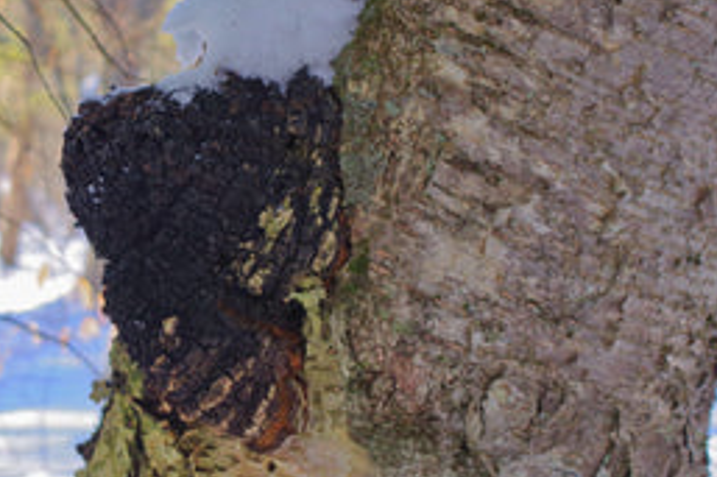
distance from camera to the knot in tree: 958 mm
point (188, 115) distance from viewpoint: 961 mm
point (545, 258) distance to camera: 961 mm
